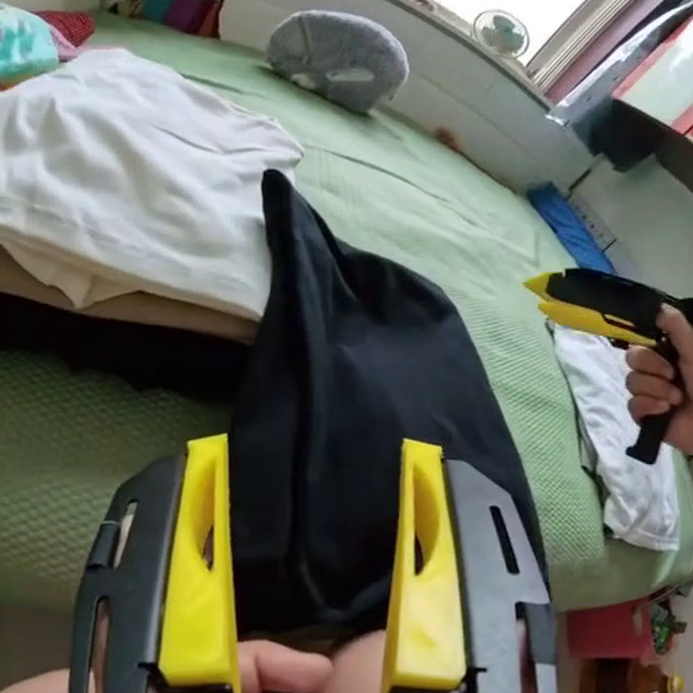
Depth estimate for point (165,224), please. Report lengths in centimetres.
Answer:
26.1 cm.
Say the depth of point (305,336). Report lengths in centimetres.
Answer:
29.2 cm.
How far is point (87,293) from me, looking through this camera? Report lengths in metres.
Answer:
0.225 m.
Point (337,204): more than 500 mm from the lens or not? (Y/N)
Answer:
Y.
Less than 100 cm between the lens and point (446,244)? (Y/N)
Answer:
Y.
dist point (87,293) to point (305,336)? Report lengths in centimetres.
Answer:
16.2 cm.
